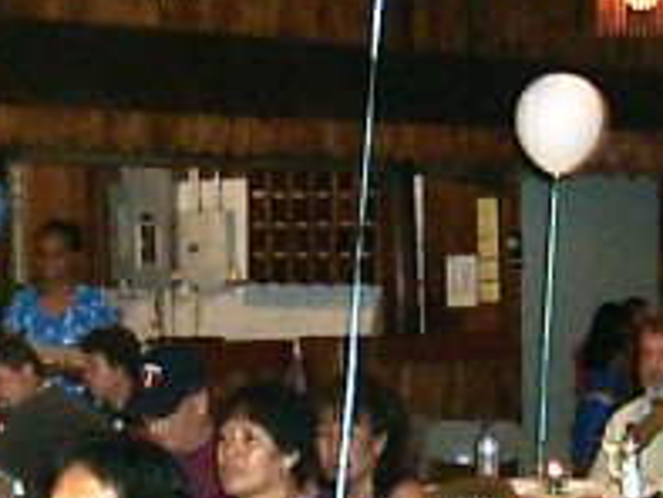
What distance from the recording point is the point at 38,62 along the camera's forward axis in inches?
475

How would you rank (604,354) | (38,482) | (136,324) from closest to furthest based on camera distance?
(38,482) < (604,354) < (136,324)

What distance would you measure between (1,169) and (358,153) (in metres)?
2.21

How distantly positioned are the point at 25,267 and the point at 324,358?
1.81 metres

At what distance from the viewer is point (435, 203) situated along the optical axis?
1520 centimetres

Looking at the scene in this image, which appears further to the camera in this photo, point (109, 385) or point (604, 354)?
point (604, 354)

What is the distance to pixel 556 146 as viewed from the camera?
34.4 feet

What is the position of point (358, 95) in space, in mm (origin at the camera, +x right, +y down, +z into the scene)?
(139, -799, 13398)

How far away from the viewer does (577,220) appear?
16.0 meters

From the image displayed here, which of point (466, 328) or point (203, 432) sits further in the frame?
point (466, 328)

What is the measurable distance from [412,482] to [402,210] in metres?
8.63

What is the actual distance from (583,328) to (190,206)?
295 cm

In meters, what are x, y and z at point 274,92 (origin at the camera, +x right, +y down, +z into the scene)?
(-0.29, -0.79, 13.03)

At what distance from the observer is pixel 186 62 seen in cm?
1284

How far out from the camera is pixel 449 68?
14497 mm

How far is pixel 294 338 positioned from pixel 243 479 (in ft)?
29.9

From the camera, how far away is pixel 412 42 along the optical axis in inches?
576

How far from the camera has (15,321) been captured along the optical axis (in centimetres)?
1067

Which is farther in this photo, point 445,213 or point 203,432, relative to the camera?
point 445,213

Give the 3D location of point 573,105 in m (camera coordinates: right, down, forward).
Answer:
(0.98, -0.58, 10.46)

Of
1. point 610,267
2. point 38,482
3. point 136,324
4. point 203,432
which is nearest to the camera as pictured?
point 38,482

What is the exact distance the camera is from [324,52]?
13799 mm

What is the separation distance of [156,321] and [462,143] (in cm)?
199
